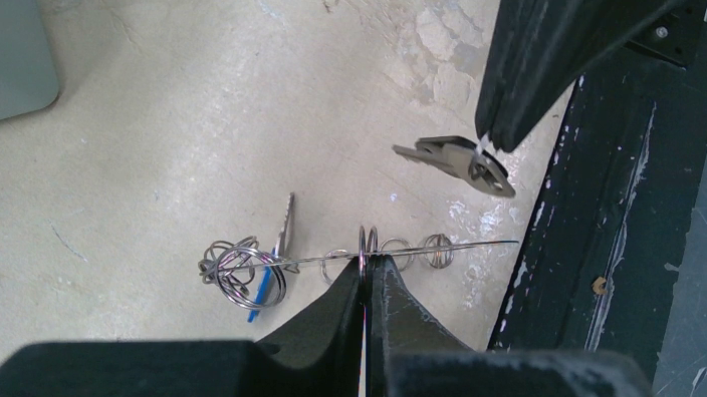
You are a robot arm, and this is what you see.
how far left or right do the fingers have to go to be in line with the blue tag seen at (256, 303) 0.079 m left
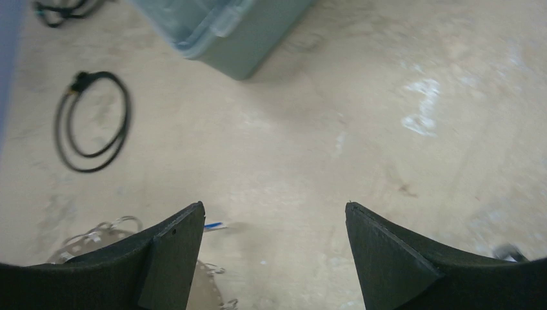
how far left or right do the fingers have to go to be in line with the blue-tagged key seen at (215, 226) 0.077 m left
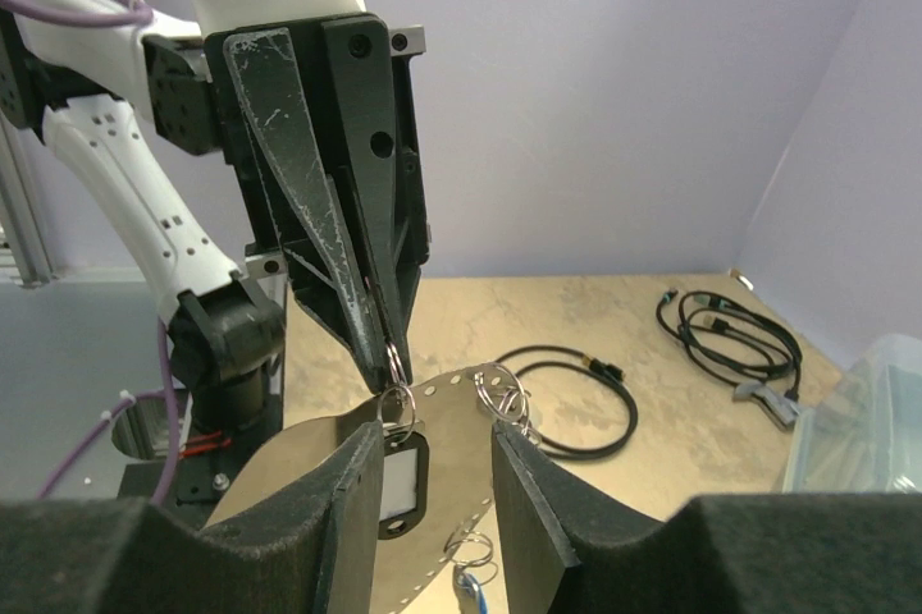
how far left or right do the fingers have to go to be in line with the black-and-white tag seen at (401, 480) 0.012 m left
